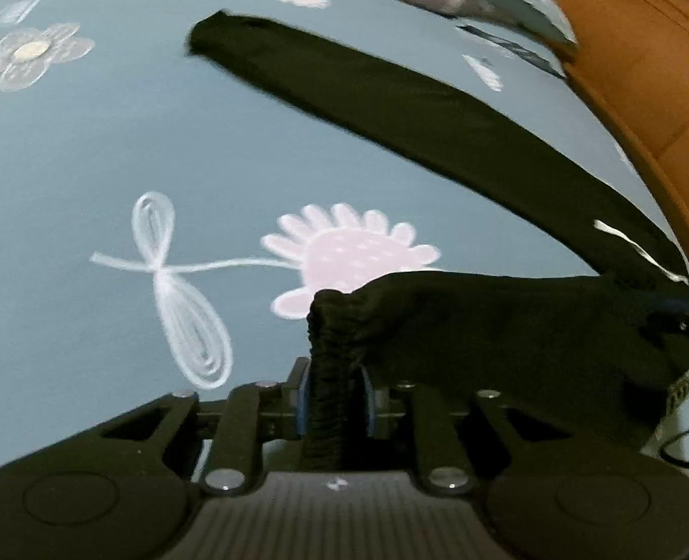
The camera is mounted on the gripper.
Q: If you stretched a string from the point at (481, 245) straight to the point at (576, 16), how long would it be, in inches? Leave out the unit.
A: 47.3
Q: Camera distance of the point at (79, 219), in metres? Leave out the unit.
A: 0.204
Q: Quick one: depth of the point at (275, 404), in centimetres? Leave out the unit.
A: 10.1
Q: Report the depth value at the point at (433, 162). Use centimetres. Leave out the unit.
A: 36.0
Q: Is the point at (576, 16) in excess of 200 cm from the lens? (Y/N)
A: N.
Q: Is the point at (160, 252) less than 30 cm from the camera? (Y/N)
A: Y.
